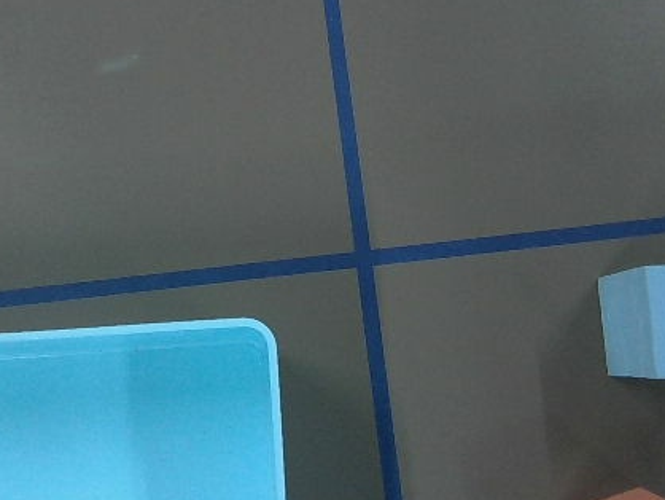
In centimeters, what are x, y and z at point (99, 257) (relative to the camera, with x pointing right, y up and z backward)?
(-14.5, -0.4, -45.2)

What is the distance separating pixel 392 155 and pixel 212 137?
0.375ft

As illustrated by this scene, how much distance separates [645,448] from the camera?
0.455 meters

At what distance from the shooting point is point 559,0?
483mm

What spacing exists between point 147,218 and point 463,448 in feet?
0.781

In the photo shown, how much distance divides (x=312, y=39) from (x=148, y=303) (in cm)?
19.8

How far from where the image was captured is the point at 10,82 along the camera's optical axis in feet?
1.513

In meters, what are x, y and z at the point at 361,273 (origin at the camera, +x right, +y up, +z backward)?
(0.018, -0.014, -0.459)

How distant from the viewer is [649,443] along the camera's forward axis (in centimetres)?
45.6

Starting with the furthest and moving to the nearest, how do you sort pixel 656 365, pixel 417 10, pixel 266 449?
pixel 417 10 > pixel 266 449 > pixel 656 365

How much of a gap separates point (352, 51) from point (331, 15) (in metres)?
0.028

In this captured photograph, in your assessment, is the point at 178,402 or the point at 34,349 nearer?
the point at 34,349

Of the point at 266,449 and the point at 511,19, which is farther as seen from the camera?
the point at 511,19

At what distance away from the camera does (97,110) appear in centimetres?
46.2

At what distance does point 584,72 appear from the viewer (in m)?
0.479

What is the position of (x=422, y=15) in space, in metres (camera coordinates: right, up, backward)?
(0.058, 0.152, -0.478)

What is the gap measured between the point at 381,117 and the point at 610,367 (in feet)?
0.676

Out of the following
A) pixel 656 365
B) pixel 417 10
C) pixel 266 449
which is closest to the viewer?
pixel 656 365

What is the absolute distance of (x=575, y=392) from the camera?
1.499 ft

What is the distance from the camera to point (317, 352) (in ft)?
1.484

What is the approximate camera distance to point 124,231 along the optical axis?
17.89 inches

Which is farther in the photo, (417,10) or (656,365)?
(417,10)

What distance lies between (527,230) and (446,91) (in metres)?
0.101
